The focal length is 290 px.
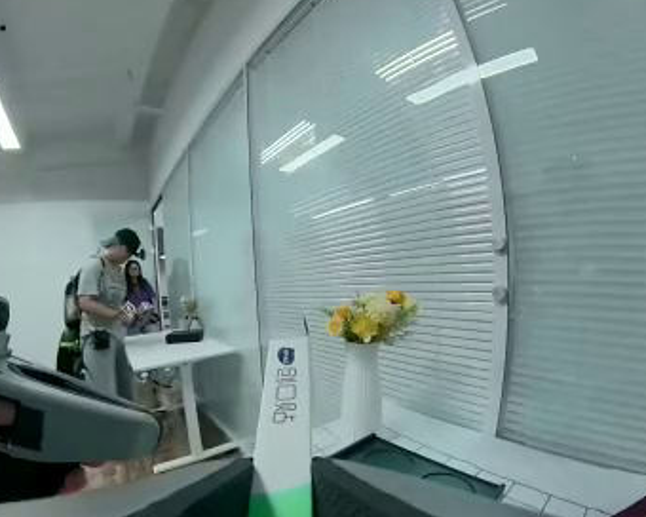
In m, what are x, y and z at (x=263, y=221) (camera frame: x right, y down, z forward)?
(-0.287, -0.185, 1.392)

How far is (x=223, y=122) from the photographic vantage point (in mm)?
1808

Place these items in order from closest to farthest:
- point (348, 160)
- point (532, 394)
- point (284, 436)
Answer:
point (284, 436) → point (532, 394) → point (348, 160)

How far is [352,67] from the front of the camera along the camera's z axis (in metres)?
0.967

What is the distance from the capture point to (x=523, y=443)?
50.5 centimetres

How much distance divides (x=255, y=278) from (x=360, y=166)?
78.2cm

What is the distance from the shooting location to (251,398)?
1495 millimetres

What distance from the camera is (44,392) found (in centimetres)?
7.9

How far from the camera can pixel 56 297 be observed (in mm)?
2910

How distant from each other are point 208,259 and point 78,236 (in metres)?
2.848

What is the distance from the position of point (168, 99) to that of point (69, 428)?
3924 mm

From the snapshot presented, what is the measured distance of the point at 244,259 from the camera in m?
1.533

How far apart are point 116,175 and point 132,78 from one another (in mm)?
1608

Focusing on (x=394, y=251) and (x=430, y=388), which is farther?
(x=394, y=251)

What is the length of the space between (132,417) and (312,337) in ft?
3.329

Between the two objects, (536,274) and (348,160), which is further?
(348,160)

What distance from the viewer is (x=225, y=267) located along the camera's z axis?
1.742 metres

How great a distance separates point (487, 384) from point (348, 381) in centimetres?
34.1

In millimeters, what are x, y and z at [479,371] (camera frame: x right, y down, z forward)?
(385, 255, 622)

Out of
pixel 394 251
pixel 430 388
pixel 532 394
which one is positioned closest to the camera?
pixel 532 394

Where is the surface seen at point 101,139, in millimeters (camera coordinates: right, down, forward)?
(-3204, -1950, 3552)

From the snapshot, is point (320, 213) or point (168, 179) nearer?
point (320, 213)

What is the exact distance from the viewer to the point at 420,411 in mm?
719
